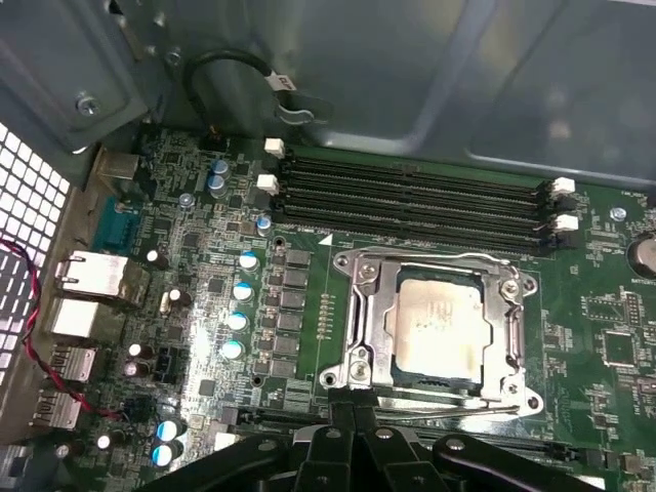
To blur out the cpu for privacy, which half of the image should I blur, left or right?
Answer: right
Counting pixel columns from the left edge, does the cpu come after the middle column?
Answer: yes
